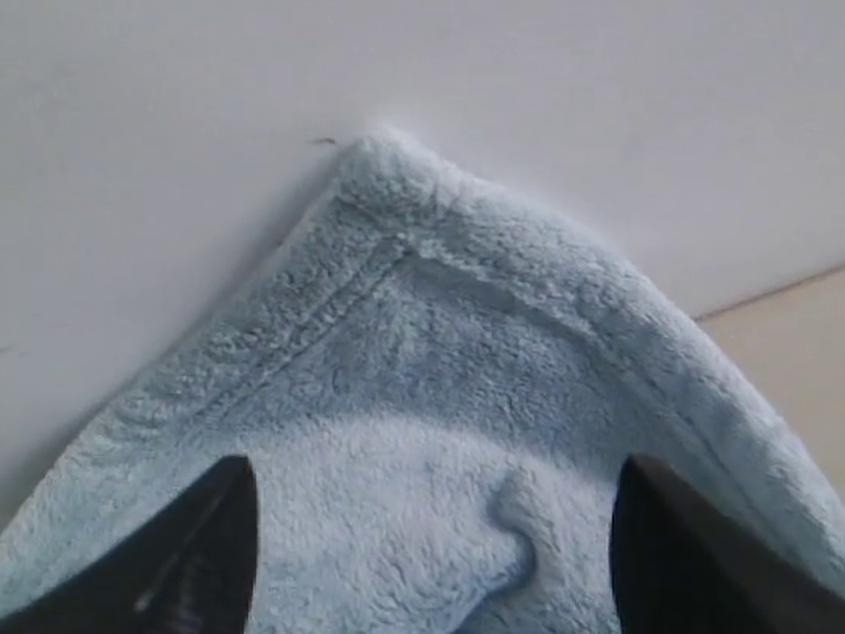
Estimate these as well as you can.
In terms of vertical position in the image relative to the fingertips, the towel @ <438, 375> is further up.
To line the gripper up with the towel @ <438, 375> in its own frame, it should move 0.001 meters to the right and 0.021 meters down.
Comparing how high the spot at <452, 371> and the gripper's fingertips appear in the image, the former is higher.
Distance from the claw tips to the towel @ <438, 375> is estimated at 0.093 meters.
